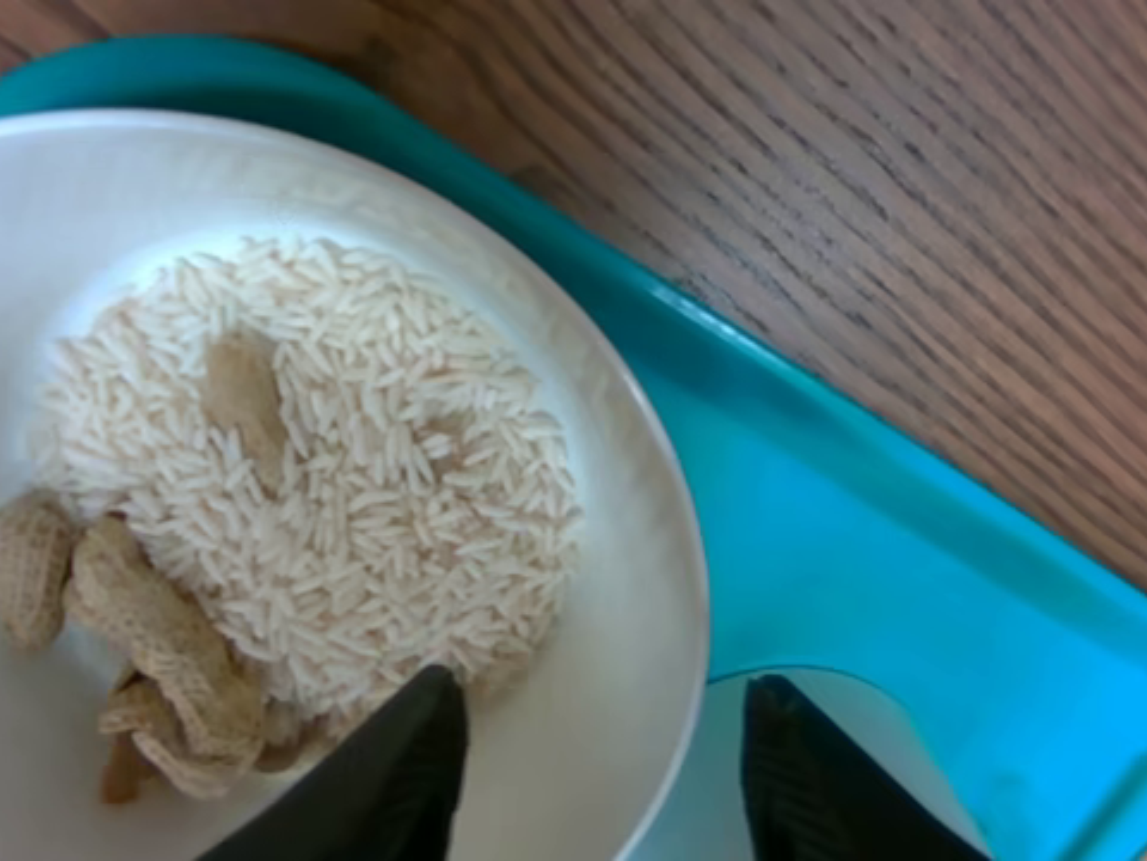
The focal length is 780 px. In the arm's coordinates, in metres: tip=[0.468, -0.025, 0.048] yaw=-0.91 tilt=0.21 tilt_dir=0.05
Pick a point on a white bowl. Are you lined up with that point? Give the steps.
White bowl: pixel (13, 214)
Spot straight below the gripper: (574, 574)
Gap right in the picture ~ -0.070 m
Gap up in the picture ~ 0.058 m
Picture right, in the arm's axes = (cos(yaw), sin(yaw)) = (cos(-0.91), sin(-0.91)) = (0.614, -0.790)
Picture up, in the arm's axes = (-sin(yaw), cos(yaw)) = (0.790, 0.614)
Move = gap right * picture right + gap up * picture up = -0.070 * (0.614, -0.790) + 0.058 * (0.790, 0.614) = (0.003, 0.091) m
Goal = tip + move = (0.468, -0.025) + (0.003, 0.091) = (0.471, 0.066) m
Length of the move = sqrt(0.003**2 + 0.091**2) = 0.091 m
Lined up (within 0.02 m)? 0.091 >= 0.02, so no
